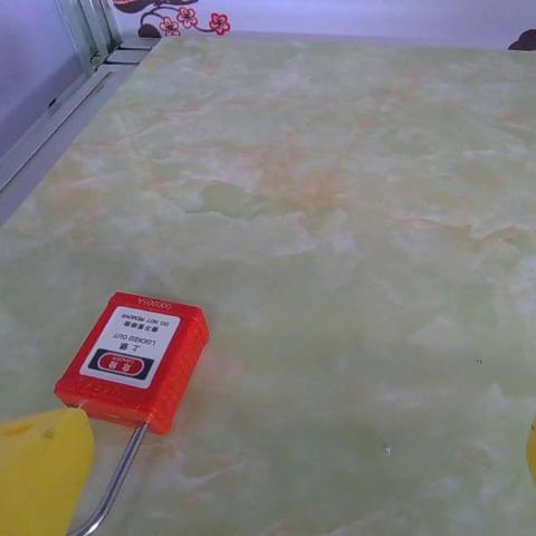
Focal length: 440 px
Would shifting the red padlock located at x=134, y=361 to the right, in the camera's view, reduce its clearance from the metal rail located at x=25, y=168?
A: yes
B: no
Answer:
B
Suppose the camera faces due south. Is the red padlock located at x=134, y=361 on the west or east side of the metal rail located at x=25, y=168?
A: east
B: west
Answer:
B
